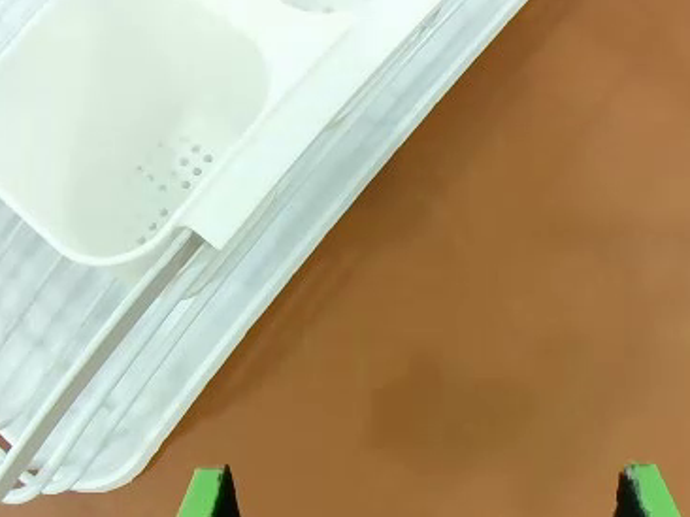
(1) Quick one: depth of pixel x=519, y=491?
(A) 11.2 in (B) 46.6 in (C) 22.9 in (D) 5.5 in
Solution: A
(2) What's the range from the camera to pixel x=606, y=206?
(A) 55.8 in (B) 119.3 in (C) 12.2 in (D) 26.1 in
Solution: C
(3) How far does the camera sit from pixel x=457, y=291?
(A) 26.7 in (B) 11.9 in (C) 7.9 in (D) 17.8 in
Solution: B
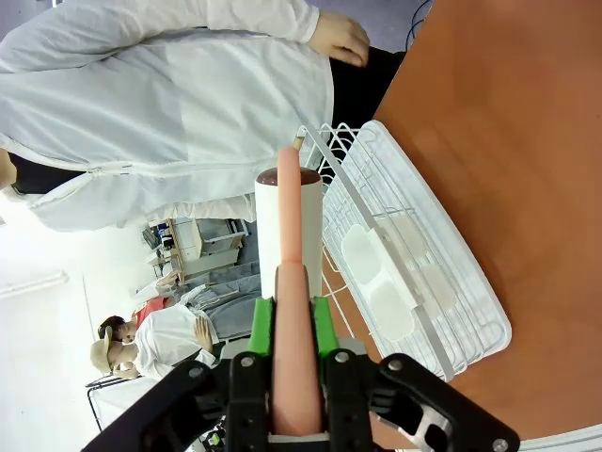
(4) Quick one: depth of pixel x=134, y=89?
(A) 43.7 in (B) 20.0 in (C) 208.7 in (D) 95.5 in
Solution: B
(5) What's the range from the camera to pixel x=162, y=320?
(A) 40.9 in (B) 66.1 in
Solution: B
(6) How far does the camera sit from pixel x=49, y=149?
(A) 10.0 in (B) 18.6 in
Solution: B
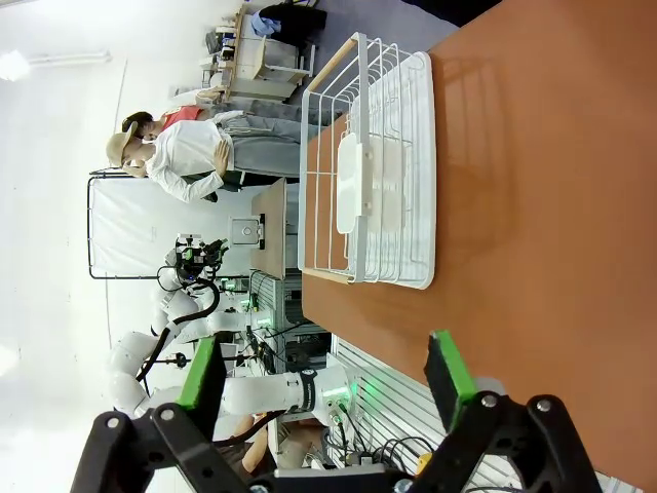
(7) Quick one: depth of the dish rack seen at x=391, y=164?
(A) 62.6 in (B) 22.2 in (C) 37.3 in (D) 13.2 in
Solution: B
(8) What's the range from the camera to pixel x=295, y=92?
(A) 179.4 in (B) 305.4 in
Solution: A
(9) How far does the camera sit from the white tub seen at x=353, y=179?
(A) 38.5 in (B) 22.1 in (C) 67.2 in (D) 12.7 in
Solution: B
